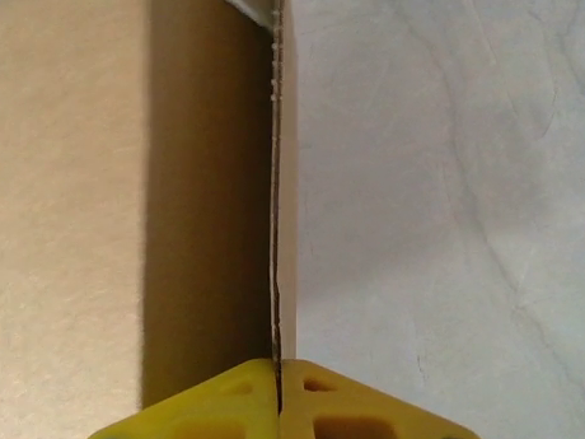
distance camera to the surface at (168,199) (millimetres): 98
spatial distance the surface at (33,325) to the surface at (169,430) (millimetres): 46
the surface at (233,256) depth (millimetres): 112
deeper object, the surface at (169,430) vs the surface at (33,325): surface at (33,325)
